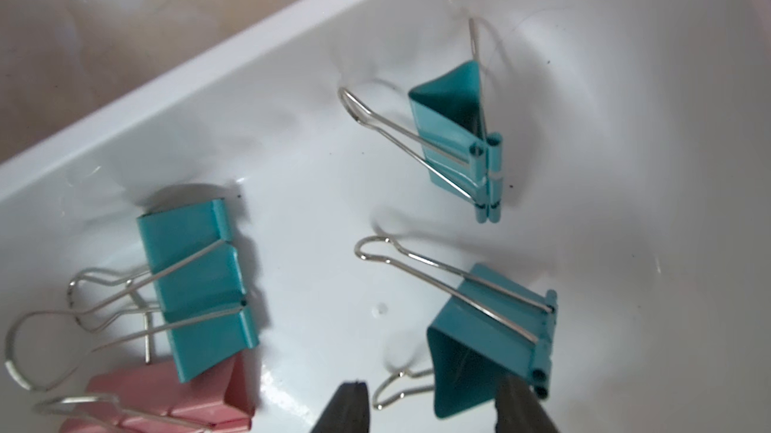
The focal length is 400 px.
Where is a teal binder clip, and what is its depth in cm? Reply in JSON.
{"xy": [492, 326], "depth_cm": 11.6}
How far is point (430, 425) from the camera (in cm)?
16.0
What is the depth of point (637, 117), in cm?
13.6
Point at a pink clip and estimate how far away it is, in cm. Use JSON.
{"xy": [137, 400], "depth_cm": 13.4}
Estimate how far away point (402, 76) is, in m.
0.146
